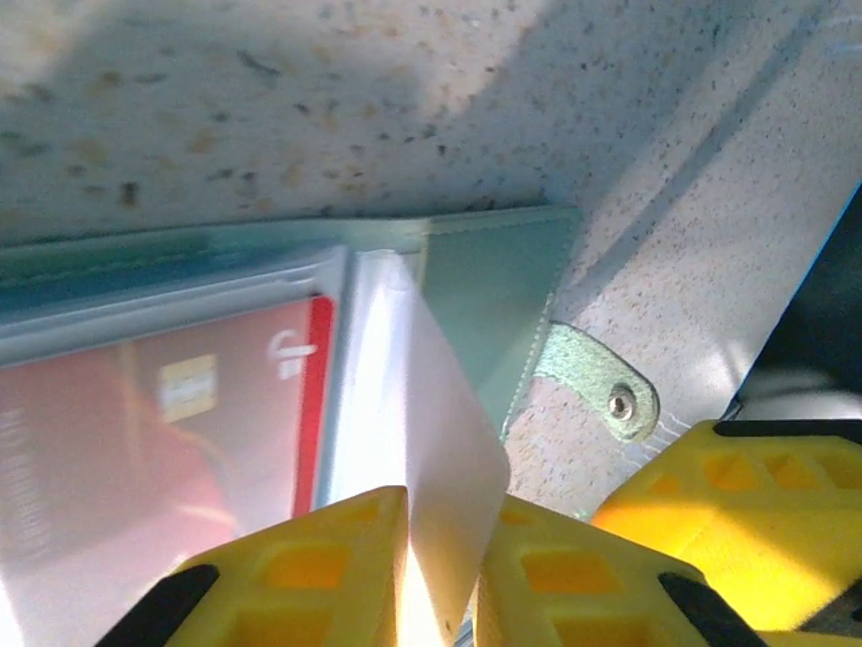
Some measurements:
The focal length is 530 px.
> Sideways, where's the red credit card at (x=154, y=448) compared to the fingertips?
Left 4.5 centimetres.
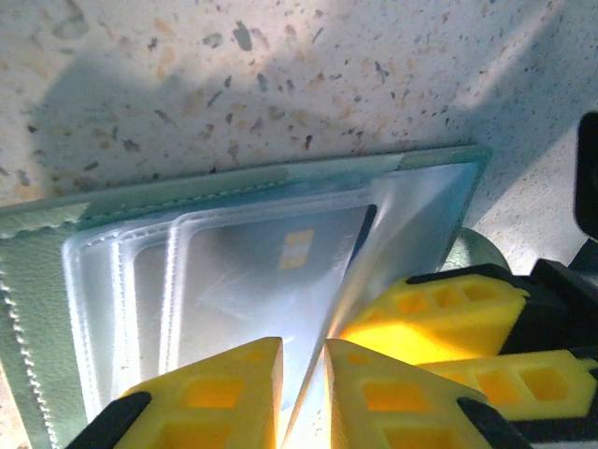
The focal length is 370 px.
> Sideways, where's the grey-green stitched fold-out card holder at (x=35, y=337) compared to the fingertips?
Left 5.1 centimetres.
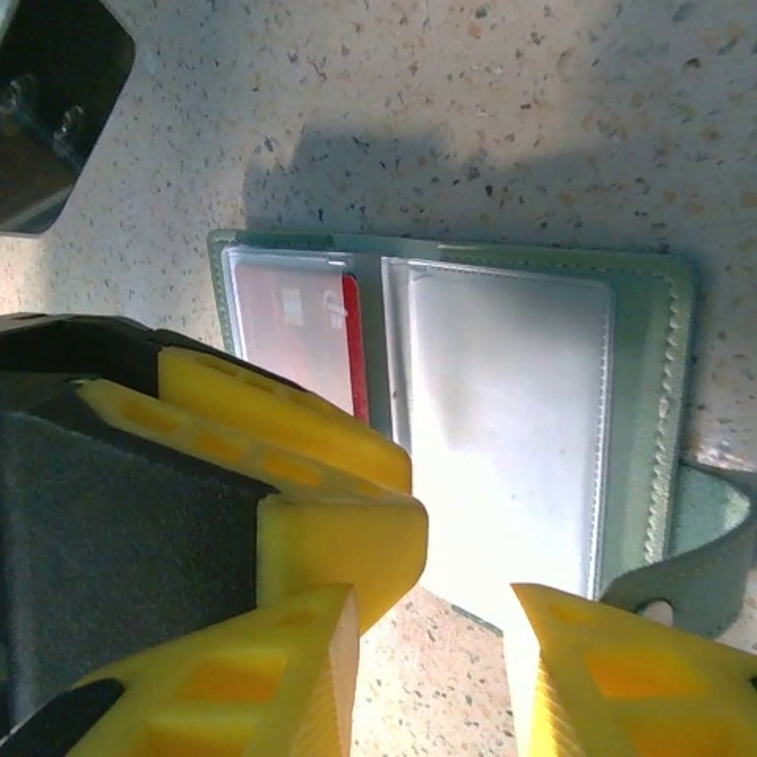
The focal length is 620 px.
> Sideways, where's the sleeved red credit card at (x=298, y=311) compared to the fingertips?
Left 3.7 centimetres.
